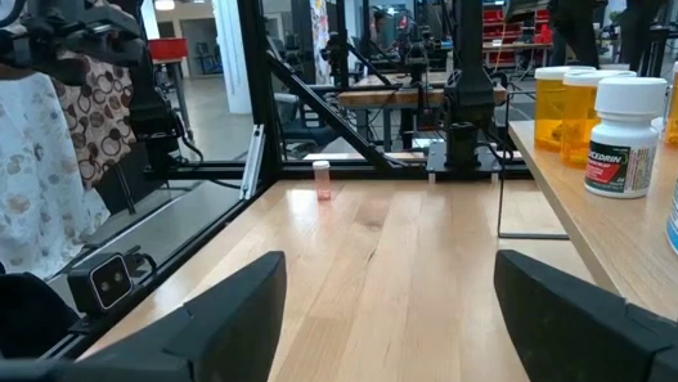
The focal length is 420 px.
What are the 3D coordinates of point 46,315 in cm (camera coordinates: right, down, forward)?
(-28.2, 12.1, 41.5)

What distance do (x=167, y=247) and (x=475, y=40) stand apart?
55.6 cm

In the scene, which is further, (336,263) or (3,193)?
(3,193)

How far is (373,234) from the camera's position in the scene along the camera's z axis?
56.4 cm

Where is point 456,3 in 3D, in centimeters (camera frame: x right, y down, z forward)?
(18.6, -29.7, 65.6)

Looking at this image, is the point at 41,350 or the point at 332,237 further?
the point at 332,237

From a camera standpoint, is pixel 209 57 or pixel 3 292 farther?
pixel 209 57

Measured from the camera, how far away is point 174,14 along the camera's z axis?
4095 mm

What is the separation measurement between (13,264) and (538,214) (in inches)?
99.92

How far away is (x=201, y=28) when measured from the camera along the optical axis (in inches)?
163.99

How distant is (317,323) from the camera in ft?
1.27

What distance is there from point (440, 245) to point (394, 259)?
69mm

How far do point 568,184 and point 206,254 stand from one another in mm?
433

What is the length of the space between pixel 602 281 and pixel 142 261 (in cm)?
46.8

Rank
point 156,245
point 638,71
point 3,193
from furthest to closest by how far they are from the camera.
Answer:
point 3,193 → point 156,245 → point 638,71

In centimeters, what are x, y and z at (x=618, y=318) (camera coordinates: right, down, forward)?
(4.7, 2.1, 6.7)

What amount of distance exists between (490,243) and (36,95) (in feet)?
8.67

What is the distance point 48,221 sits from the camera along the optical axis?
2.42 m

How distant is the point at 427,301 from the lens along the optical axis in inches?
15.91

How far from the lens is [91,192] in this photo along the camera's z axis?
9.147 feet

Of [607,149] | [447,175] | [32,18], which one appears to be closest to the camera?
[607,149]

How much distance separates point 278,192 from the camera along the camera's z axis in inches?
30.11

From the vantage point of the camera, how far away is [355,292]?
43.3cm
